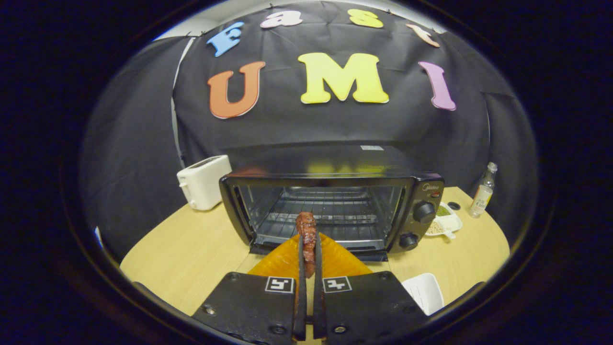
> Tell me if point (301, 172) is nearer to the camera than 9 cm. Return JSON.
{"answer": false}
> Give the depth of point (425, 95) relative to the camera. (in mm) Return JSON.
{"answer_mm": 425}
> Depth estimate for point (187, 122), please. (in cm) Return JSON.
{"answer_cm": 57}
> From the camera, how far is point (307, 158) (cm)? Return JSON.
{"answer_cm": 28}
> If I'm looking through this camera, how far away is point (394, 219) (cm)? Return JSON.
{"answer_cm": 21}
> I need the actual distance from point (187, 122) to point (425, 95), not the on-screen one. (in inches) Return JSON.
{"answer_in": 46}
